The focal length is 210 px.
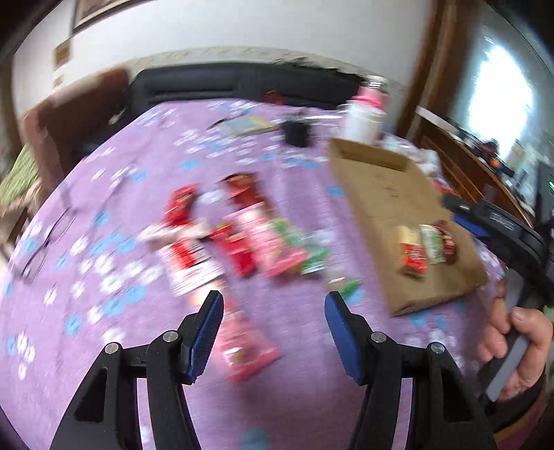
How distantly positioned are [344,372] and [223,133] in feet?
1.463

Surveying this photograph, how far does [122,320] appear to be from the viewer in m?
0.144

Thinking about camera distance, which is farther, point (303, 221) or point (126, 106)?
point (126, 106)

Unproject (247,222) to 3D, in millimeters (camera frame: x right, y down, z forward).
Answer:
(-26, -16, 208)

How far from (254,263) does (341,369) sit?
12.3 centimetres

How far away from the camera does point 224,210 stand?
0.813 ft

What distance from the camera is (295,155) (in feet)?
1.175

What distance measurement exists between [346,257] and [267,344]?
0.129 meters

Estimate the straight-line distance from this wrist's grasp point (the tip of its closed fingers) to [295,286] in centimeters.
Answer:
6.9

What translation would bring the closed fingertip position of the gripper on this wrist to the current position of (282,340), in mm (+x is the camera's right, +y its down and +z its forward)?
(7, 49, 31)

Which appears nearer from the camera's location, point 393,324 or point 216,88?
point 393,324

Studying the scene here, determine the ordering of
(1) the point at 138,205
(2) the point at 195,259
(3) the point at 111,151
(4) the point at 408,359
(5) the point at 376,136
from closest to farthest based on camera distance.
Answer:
(4) the point at 408,359 < (2) the point at 195,259 < (1) the point at 138,205 < (3) the point at 111,151 < (5) the point at 376,136

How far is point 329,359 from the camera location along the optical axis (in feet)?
0.503

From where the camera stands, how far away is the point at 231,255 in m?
0.192

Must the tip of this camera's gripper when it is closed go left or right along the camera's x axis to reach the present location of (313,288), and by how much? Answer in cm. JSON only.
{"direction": "right", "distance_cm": 3.8}

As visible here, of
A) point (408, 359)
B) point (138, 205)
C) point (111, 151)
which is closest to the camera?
point (408, 359)

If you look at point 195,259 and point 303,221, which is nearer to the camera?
point 195,259

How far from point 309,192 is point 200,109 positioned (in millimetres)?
433

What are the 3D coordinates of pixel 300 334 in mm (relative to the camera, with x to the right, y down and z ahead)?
(22, 81, 166)

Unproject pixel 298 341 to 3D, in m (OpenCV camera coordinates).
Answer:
(0.020, 0.085, 0.162)

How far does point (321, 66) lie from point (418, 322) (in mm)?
1713

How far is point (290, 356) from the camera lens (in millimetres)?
152

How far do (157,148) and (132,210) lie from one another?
17.1 cm

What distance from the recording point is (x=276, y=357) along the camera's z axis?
146 millimetres

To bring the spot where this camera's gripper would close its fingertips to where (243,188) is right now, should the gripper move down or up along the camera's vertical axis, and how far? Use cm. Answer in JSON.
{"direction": "up", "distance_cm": 9.3}

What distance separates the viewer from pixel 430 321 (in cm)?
18.2

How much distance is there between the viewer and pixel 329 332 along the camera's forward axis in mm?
169
